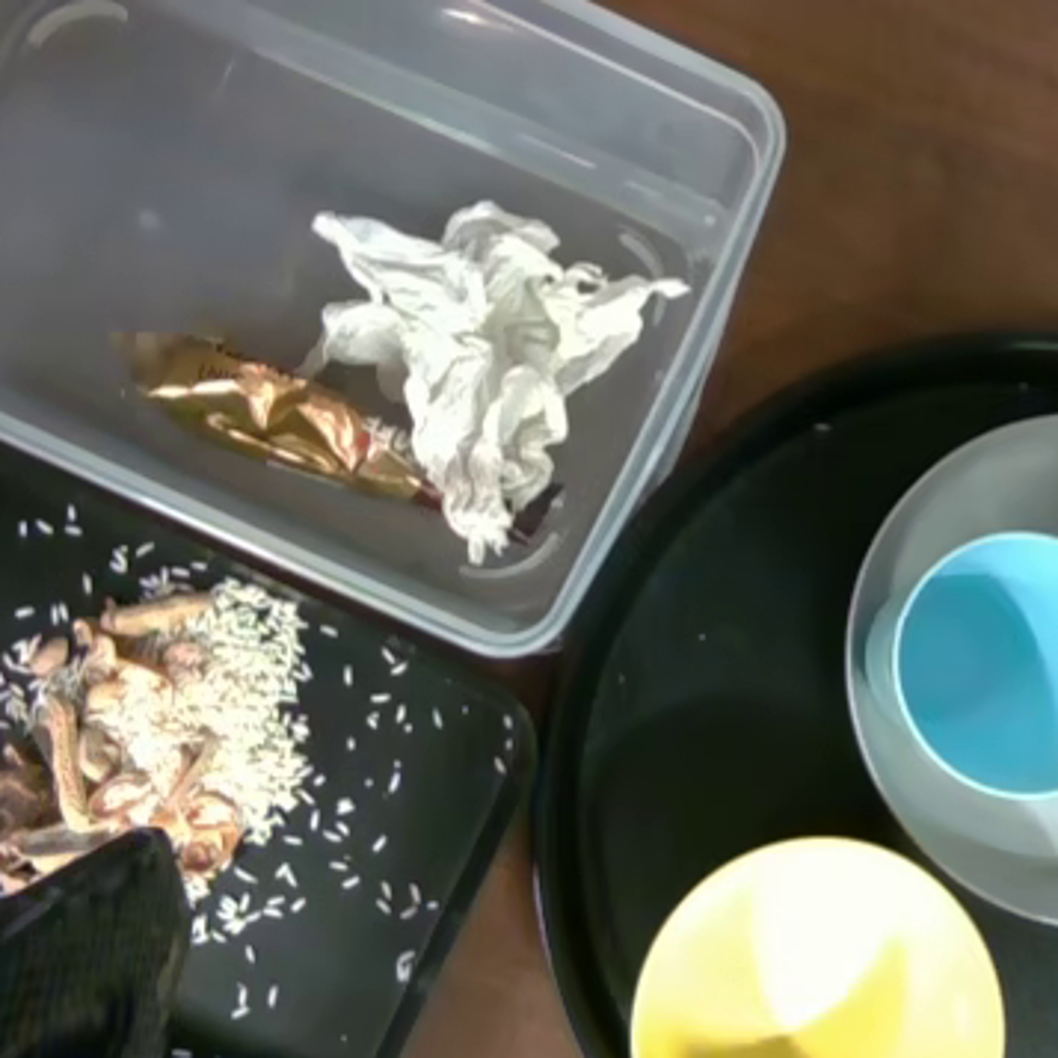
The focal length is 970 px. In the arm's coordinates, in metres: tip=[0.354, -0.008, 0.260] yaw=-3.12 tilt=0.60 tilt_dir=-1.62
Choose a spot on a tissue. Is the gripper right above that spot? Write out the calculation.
Tissue: at (469, 342)
Going straight down, the gripper lands at: (620, 731)
Gap right in the picture: about -0.054 m
Gap up in the picture: about 0.131 m
Picture right, in the arm's axes = (cos(yaw), sin(yaw)) = (cos(-3.12), sin(-3.12)) = (-1.000, -0.022)
Picture up, in the arm's axes = (-sin(yaw), cos(yaw)) = (0.022, -1.000)
Move = gap right * picture right + gap up * picture up = -0.054 * (-1.000, -0.022) + 0.131 * (0.022, -1.000) = (0.057, -0.130) m
New position = tip + move = (0.354, -0.008) + (0.057, -0.130) = (0.411, -0.138) m
Length of the move = sqrt(0.057^2 + (-0.130)^2) = 0.142 m
Lined up (within 0.02 m)? 0.142 >= 0.02, so no
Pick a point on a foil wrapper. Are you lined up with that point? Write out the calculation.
Foil wrapper: at (256, 416)
Going straight down, the gripper lands at: (620, 731)
Gap right in the picture: about -0.132 m
Gap up in the picture: about 0.110 m
Picture right, in the arm's axes = (cos(yaw), sin(yaw)) = (cos(-3.12), sin(-3.12)) = (-1.000, -0.022)
Picture up, in the arm's axes = (-sin(yaw), cos(yaw)) = (0.022, -1.000)
Move = gap right * picture right + gap up * picture up = -0.132 * (-1.000, -0.022) + 0.110 * (0.022, -1.000) = (0.134, -0.107) m
New position = tip + move = (0.354, -0.008) + (0.134, -0.107) = (0.488, -0.115) m
Length of the move = sqrt(0.134^2 + (-0.107)^2) = 0.171 m
Lined up (within 0.02 m)? 0.171 >= 0.02, so no
